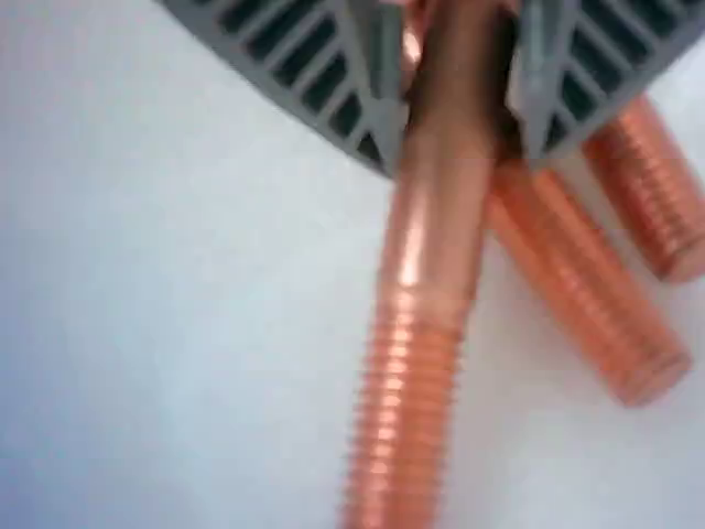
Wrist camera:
What's the depth to pixel (209, 365) in inches? Digits only. 6.5
please estimate depth for pixel (180, 414)
Measure in inches. Digits only. 6.9
How far does pixel (589, 192) lie from the point of view of this shot in inches? Digits only. 5.4
How far is it from pixel (329, 396) over to pixel (179, 327) in inches? Digits only. 2.2
Range to pixel (179, 327) in inches? Digits only. 6.3
Of pixel (329, 396) and pixel (155, 166), which lies nearer to the camera? pixel (155, 166)
